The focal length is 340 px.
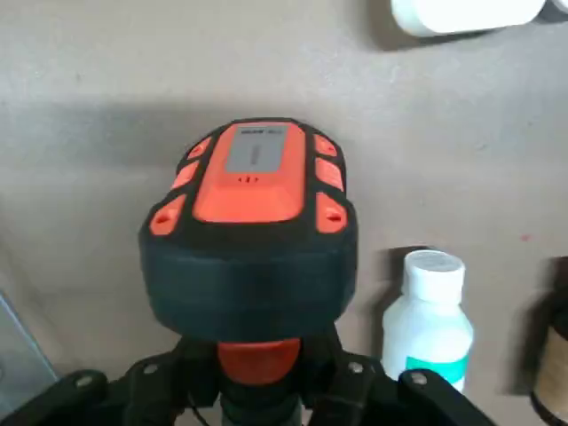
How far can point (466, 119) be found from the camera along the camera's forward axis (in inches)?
6.79

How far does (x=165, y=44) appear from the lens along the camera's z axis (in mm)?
158

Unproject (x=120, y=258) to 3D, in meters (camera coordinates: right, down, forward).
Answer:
(-0.093, 0.024, 0.191)

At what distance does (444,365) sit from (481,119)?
12.4 centimetres

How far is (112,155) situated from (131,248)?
5.2 centimetres

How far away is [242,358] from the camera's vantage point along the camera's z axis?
107 millimetres

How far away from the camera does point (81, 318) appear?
20.3cm

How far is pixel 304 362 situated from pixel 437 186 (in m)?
0.121

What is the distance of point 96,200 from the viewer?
181mm

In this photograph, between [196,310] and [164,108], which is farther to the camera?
[164,108]

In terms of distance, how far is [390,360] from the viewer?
0.183m

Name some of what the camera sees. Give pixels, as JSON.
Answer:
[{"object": "barcode scanner", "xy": [256, 204]}]

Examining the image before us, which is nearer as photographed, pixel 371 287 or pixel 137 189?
pixel 137 189

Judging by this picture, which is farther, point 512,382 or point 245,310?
point 512,382

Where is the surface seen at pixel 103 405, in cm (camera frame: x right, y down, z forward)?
(-4.9, 5.1, 9.2)

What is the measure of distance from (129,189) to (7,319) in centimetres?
11.5

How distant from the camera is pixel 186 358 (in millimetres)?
113

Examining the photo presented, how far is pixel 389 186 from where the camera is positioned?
7.20 inches
